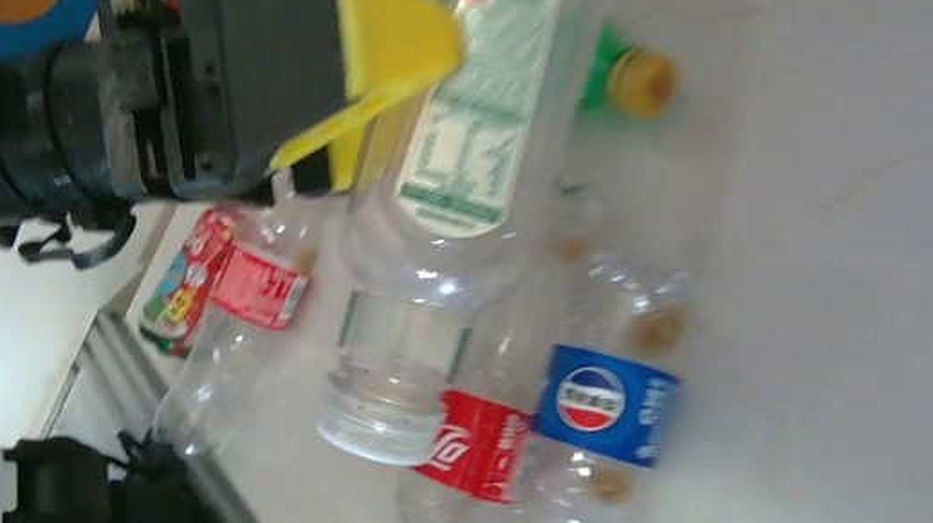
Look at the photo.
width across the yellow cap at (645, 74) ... 0.033 m
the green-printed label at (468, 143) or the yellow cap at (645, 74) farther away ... the yellow cap
